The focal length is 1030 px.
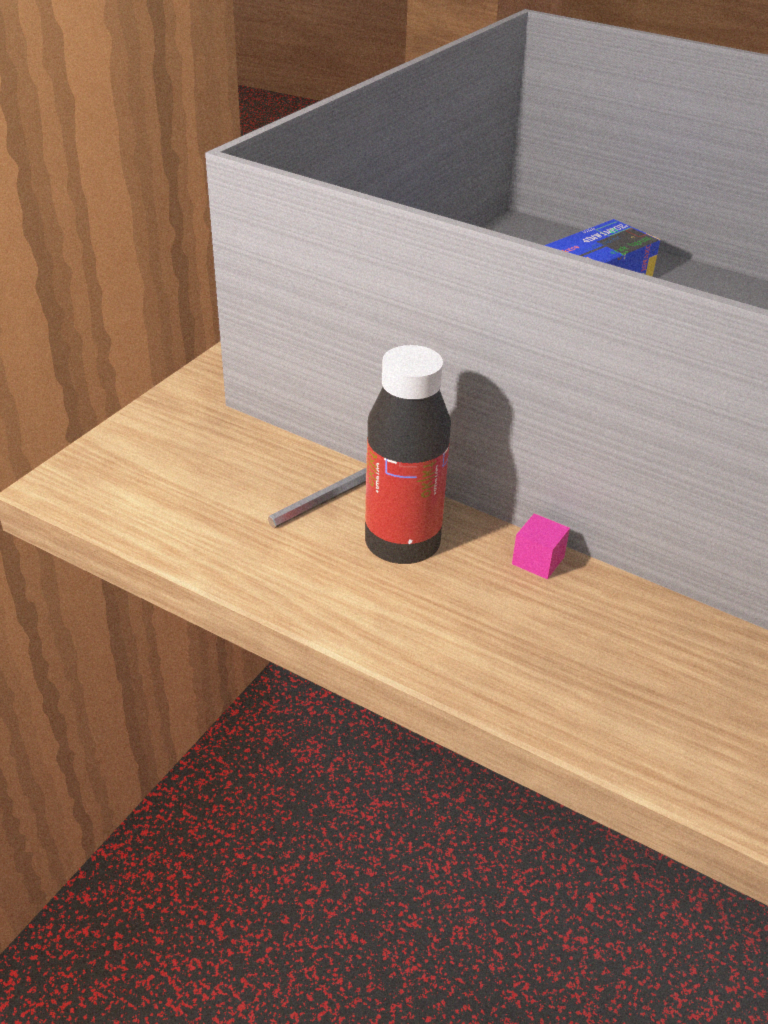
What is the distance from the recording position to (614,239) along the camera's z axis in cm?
80.9

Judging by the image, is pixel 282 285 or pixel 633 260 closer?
pixel 282 285

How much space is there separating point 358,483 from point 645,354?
198mm

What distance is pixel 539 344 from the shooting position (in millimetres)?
522

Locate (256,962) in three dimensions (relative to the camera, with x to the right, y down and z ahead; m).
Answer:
(-0.167, 0.591, 1.346)

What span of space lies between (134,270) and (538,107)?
471 mm

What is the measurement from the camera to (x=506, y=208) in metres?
0.940

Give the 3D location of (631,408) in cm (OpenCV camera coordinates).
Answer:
(12.4, -5.2, 51.2)

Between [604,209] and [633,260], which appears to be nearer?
[633,260]

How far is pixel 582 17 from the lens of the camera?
3387mm

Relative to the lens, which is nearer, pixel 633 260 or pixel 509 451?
pixel 509 451

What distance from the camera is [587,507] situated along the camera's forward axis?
0.561m

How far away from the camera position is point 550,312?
508 mm

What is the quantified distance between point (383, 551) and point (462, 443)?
3.08 inches

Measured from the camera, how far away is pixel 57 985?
4.314 ft

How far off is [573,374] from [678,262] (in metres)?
0.402

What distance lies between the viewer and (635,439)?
52.1 centimetres
